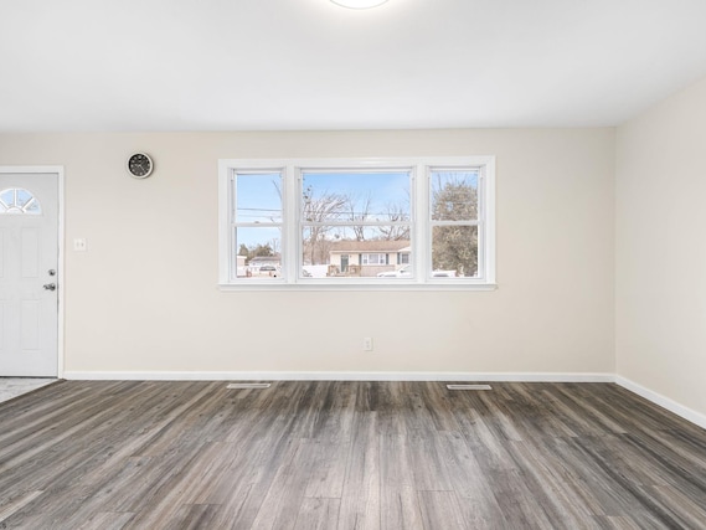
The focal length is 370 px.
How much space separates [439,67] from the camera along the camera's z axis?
2.47 m

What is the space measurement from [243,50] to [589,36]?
208 cm

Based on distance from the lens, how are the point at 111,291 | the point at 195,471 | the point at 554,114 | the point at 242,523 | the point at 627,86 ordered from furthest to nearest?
the point at 111,291, the point at 554,114, the point at 627,86, the point at 195,471, the point at 242,523

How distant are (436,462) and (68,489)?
78.7 inches

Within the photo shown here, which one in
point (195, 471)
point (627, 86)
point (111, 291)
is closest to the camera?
point (195, 471)

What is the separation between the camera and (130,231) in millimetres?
3860

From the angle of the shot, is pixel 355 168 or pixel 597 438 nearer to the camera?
pixel 597 438

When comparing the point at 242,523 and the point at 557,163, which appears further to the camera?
the point at 557,163

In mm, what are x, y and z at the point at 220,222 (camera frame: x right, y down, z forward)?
(-1343, -429, 3811)

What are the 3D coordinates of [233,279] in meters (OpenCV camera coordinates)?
(-1.23, 0.15, 3.88)

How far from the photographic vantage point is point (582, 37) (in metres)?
2.10

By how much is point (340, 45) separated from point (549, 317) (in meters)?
3.05

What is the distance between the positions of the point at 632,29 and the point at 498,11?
2.67 feet

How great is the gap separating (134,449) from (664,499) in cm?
303

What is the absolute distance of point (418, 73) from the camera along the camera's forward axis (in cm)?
256

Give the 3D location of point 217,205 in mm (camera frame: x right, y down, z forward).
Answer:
(-1369, -606, 3813)

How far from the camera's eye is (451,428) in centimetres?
260

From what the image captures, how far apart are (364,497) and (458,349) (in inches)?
81.2

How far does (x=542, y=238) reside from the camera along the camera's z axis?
11.7 ft

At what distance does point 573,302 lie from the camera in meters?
3.55

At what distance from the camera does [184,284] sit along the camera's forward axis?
3.83 m

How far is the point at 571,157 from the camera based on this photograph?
3539mm

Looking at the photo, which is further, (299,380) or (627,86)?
(299,380)
